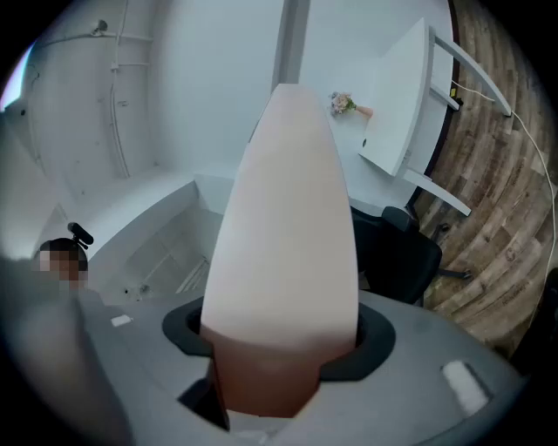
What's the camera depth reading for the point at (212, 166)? approximately 1179 millimeters
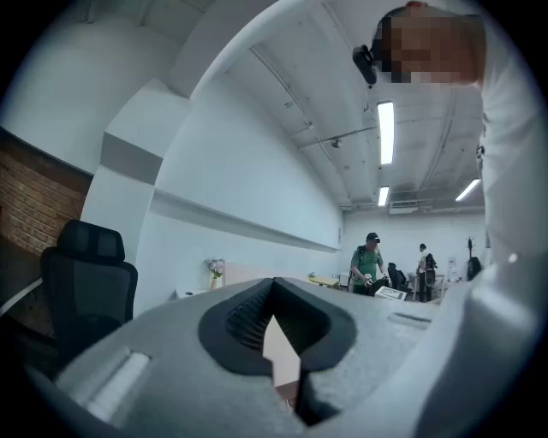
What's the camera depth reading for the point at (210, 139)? approximately 992 millimeters
